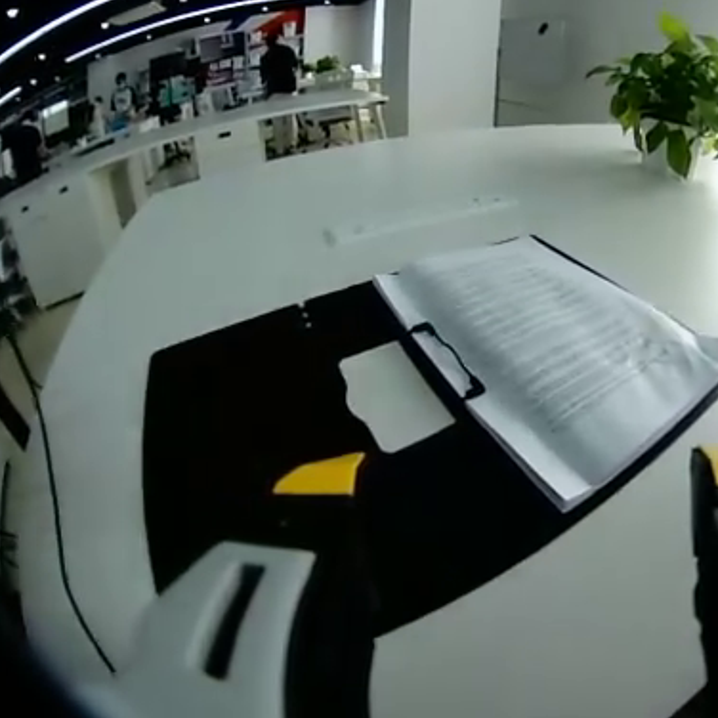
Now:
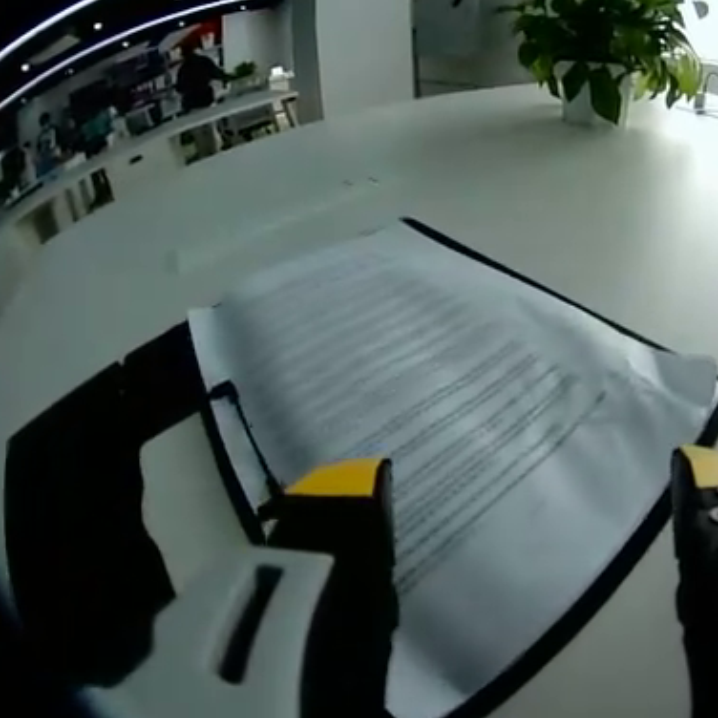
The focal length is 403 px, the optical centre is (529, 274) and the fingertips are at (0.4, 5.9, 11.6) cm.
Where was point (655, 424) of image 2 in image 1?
[694, 367]
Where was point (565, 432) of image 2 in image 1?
[646, 364]
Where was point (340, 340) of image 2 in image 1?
[509, 306]
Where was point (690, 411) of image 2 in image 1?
[714, 364]
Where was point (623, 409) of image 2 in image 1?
[677, 358]
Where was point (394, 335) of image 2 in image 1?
[545, 306]
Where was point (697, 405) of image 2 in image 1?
out of view
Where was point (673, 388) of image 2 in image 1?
[704, 352]
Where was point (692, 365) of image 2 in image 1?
[716, 341]
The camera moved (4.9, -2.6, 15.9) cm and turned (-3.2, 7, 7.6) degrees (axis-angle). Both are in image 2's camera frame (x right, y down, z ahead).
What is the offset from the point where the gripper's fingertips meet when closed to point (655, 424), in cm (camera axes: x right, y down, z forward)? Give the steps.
In image 1: (694, 367)
Lens distortion: significant, but it mostly cancels in the depth
Corrected for the turn = (694, 367) rotated by (3.2, -7, -7.6) degrees = (647, 322)
Shift in y = 322 − 424 = -102 px
Pixels from centre = 322 − 274 = 48 px
Depth = (focal length × move down − pixels from centre × move ahead) ÷ shift = (403 × (-2.6) − 48 × 15.9) ÷ (-102) = (-1047.8 − 763.2) ÷ (-102) = -1811 ÷ (-102) = 17.8 cm
Right of the camera ≈ 6.0 cm
Down from the camera ≈ 7.2 cm
Offset = (right, down, depth) − fingertips = (6.0, 7.2, 17.8) − (0.4, 5.9, 11.6) = (5.6, 1.3, 6.2) cm
Would the fingertips close on that exact spot? no
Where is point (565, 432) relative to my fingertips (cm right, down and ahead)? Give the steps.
In image 1: (646, 364)
Lens distortion: small
Corrected for the turn = (646, 364) rotated by (3.2, -7, -7.6) degrees = (602, 326)
Shift in y = 326 − 432 = -106 px
Pixels from centre = 326 − 274 = 52 px
Depth = (focal length × move down − pixels from centre × move ahead) ÷ shift = (403 × (-2.6) − 52 × 15.9) ÷ (-106) = (-1047.8 − 826.8) ÷ (-106) = -1874.6 ÷ (-106) = 17.7 cm
Right of the camera ≈ 1.7 cm
Down from the camera ≈ 7.4 cm
Offset = (right, down, depth) − fingertips = (1.7, 7.4, 17.7) − (0.4, 5.9, 11.6) = (1.3, 1.5, 6.1) cm
Would the fingertips close on that exact spot? no
